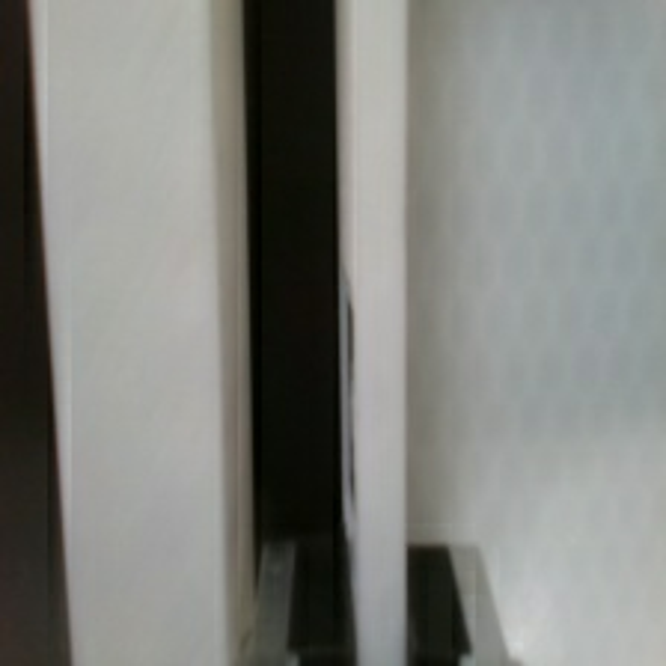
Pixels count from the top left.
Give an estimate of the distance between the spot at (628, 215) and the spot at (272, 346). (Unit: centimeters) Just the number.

6.7

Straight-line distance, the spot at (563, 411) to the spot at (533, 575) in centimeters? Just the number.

1.9

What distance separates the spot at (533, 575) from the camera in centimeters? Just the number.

9.4

